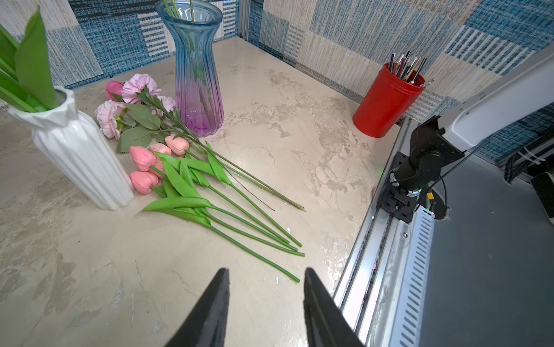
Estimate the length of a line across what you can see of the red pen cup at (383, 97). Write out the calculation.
Physical size ~ 10.4 cm
Edge pixels: (369, 89), (405, 111)
Size in the image = sqrt((405 - 369)**2 + (111 - 89)**2) = 42 px
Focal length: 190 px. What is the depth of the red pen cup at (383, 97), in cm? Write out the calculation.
Depth = focal length * physical size / size in the image = 190 * 10.4 / 42 = 47.0 cm
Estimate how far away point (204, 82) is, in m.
0.370
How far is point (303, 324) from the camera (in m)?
0.277
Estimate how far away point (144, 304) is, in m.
0.260
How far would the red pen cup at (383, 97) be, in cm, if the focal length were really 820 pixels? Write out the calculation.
Depth = focal length * physical size / size in the image = 820 * 10.4 / 42 = 203.0 cm
